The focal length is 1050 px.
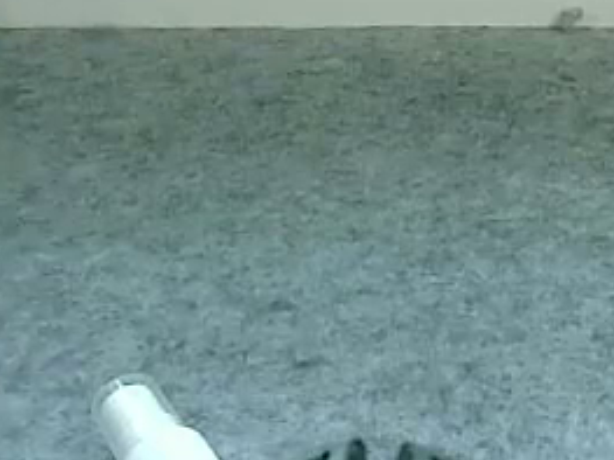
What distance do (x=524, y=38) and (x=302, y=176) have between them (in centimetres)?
12.6

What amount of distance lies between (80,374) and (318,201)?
3.94 inches

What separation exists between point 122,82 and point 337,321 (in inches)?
7.03

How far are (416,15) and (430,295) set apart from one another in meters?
0.18

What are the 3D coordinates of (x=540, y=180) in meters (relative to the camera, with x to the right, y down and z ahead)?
(0.080, -0.017, 0.355)

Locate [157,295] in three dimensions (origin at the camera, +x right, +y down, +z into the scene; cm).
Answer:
(-4.5, 2.0, 33.1)

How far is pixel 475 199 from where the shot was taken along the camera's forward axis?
351mm

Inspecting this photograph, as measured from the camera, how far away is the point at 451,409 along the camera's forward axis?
275mm

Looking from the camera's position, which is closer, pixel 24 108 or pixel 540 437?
pixel 540 437

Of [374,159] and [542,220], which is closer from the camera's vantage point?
[542,220]

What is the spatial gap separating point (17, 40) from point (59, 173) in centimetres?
11.5

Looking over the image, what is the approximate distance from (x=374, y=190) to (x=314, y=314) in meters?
0.07

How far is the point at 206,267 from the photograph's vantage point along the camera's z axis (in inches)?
13.37

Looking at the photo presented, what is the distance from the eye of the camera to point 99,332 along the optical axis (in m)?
0.32

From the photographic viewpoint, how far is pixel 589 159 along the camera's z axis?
361 mm

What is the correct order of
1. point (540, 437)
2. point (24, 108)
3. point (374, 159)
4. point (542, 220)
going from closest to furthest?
point (540, 437) → point (542, 220) → point (374, 159) → point (24, 108)

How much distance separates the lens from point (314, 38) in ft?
1.50

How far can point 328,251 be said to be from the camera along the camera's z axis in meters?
0.34

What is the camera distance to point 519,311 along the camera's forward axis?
30.3cm

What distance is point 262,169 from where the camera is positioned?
1.252 feet

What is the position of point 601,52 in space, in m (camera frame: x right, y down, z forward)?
(0.119, -0.072, 0.418)

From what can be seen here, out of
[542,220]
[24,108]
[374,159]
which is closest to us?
[542,220]
